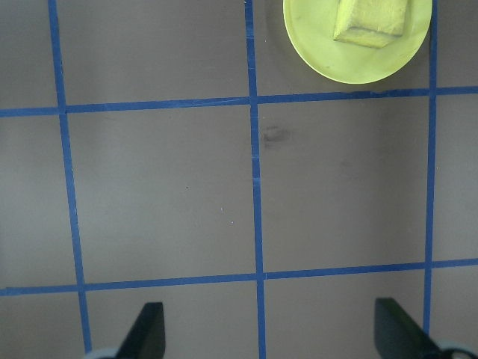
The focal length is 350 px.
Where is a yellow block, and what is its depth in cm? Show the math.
Position in the image: (371, 21)
Edge pixels: (335, 23), (404, 23)
Apparent size = 404 − 335 = 69 px
Physical size ≈ 7.7 cm
Distance = focal length × physical size / apparent size = 350 × 7.7 / 69 = 39.1 cm
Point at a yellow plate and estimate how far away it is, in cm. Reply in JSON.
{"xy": [321, 56], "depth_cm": 43.5}
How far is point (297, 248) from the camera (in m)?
0.48
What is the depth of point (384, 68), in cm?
43.3
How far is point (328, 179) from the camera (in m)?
0.46
